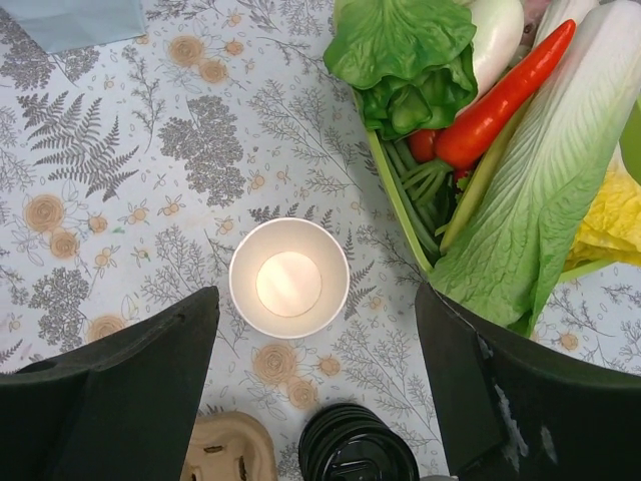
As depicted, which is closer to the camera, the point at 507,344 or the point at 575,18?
the point at 507,344

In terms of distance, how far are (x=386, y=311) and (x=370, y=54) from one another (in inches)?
9.80

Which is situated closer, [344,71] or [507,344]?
[507,344]

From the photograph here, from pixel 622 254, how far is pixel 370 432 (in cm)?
26.0

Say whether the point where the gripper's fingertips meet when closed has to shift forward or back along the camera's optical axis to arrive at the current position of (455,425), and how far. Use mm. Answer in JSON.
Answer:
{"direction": "back", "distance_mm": 42}

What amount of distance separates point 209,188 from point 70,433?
385 mm

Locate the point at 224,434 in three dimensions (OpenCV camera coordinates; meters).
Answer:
(-0.081, 0.160, 0.330)

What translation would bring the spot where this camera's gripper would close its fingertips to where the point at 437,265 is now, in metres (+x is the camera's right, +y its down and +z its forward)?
(0.101, -0.002, 0.187)

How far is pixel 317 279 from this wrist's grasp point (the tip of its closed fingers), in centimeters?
22.3

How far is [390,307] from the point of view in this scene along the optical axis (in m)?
0.421

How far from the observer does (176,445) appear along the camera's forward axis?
0.107m

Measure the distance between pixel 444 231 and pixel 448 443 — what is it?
0.283 m

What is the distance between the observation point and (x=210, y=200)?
16.75 inches

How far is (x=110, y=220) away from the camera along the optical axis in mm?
415

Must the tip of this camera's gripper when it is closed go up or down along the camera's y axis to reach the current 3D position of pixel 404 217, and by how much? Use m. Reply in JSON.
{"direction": "up", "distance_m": 0.043}

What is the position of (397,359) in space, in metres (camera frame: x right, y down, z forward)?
(0.080, 0.120, 0.412)

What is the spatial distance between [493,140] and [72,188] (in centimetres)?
42.8

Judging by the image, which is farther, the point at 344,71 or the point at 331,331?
the point at 331,331

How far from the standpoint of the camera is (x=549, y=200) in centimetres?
29.4

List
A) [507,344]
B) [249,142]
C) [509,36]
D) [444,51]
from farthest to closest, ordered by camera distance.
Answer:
1. [249,142]
2. [509,36]
3. [444,51]
4. [507,344]

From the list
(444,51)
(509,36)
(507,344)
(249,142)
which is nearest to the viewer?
(507,344)

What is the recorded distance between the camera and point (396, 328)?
41.8 centimetres

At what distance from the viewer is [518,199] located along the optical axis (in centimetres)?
29.7

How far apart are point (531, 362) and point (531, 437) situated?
0.049ft

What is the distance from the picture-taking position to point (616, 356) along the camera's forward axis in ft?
1.407

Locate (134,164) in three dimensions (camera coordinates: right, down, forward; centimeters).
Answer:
(-20.3, -8.7, 42.6)

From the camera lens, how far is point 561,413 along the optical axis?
60 millimetres
